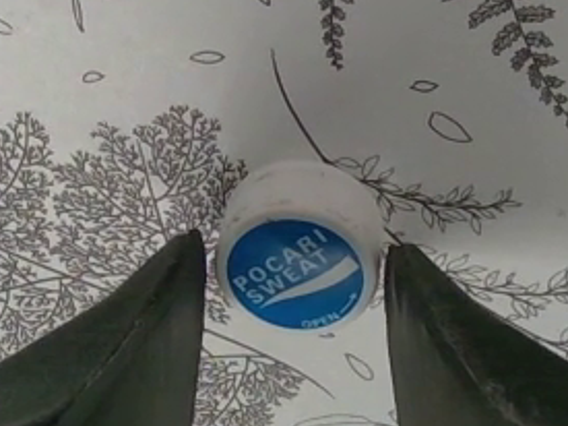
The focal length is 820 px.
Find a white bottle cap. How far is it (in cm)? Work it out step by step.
Location: (302, 226)
Endpoints: (288, 327), (311, 161)
Apparent span = √((311 − 288)² + (327 − 161)²) = 168 px
True span ≈ 3.0 cm
Depth = focal length × true span / apparent span = 820 × 3.0 / 168 = 14.6 cm
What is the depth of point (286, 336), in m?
0.170
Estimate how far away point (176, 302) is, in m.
0.116
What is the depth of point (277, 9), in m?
0.135
